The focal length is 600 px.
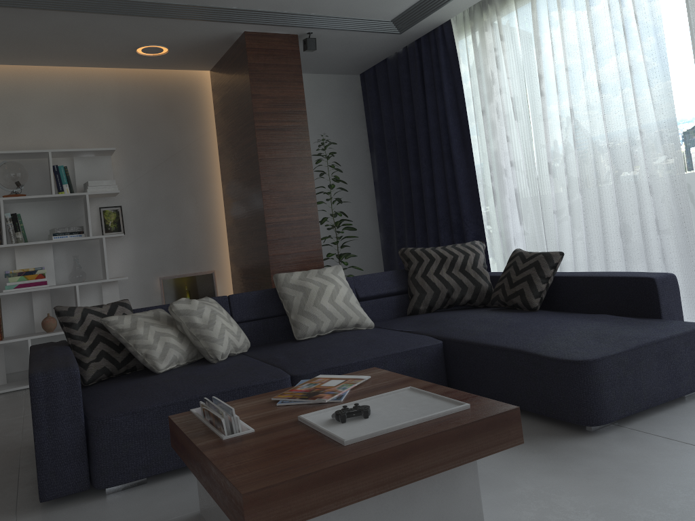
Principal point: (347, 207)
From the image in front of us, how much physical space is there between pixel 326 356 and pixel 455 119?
2.85m

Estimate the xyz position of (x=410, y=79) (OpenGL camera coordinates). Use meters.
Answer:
(0.59, 1.20, -5.62)

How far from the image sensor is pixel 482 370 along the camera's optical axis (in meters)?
2.80

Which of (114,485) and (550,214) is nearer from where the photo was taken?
(114,485)

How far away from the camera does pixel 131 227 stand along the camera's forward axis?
5.26 m

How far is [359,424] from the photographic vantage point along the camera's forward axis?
5.44 feet

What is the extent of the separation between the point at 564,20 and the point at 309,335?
2.67m

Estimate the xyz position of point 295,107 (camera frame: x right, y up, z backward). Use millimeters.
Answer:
(-418, 801, -4826)

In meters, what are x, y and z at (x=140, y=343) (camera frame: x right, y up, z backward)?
(-0.98, -0.65, -2.85)

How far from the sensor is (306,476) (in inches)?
53.4

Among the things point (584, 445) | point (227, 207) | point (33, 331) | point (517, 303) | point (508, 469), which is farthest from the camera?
point (227, 207)

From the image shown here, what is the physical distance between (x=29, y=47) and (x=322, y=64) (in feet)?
8.24

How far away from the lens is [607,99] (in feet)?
12.4

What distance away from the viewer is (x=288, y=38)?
4854 millimetres

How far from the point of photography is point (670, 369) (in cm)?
250

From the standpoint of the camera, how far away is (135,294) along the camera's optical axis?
5.22 metres

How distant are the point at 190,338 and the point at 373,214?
11.4ft

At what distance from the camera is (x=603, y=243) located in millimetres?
3922

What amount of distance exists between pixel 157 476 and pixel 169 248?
3.19 meters

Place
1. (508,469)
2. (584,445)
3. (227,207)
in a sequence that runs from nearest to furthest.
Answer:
(508,469)
(584,445)
(227,207)

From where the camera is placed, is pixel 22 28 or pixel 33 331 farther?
pixel 33 331

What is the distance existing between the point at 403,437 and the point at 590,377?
3.63 ft

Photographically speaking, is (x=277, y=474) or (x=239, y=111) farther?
(x=239, y=111)
